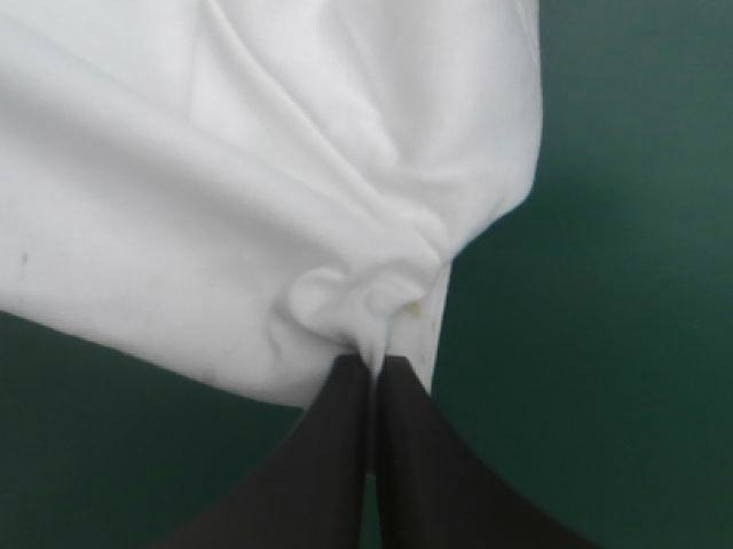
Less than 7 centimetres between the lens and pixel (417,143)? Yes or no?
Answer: No.
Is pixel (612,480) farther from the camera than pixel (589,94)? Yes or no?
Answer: Yes.
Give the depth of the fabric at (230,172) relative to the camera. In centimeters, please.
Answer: 13.9 centimetres.
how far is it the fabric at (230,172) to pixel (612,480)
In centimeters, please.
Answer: 15.4 centimetres.
